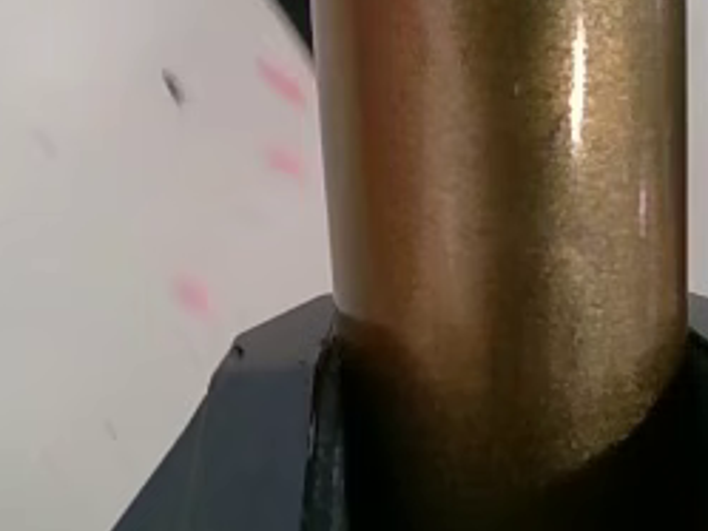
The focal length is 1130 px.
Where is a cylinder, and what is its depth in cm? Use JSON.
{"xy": [487, 103], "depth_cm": 7.4}
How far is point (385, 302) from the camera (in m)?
0.078
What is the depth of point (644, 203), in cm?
7.7
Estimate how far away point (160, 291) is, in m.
0.187
